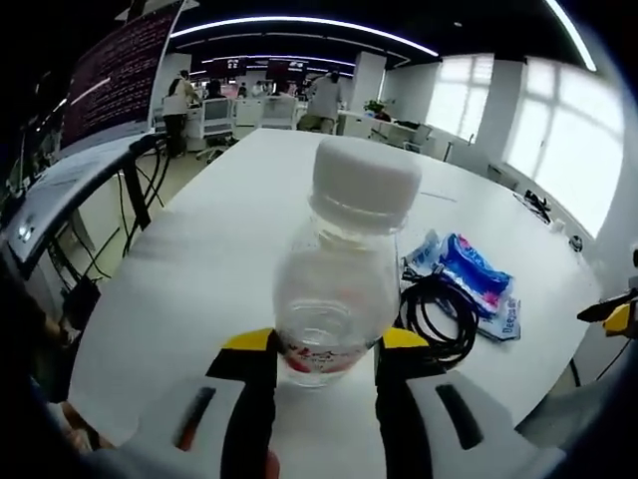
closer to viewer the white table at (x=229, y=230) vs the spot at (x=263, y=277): the spot at (x=263, y=277)
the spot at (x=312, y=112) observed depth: 254.2cm
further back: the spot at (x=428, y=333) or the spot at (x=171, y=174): the spot at (x=171, y=174)
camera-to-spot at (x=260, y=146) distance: 67.2cm
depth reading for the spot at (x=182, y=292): 19.3cm
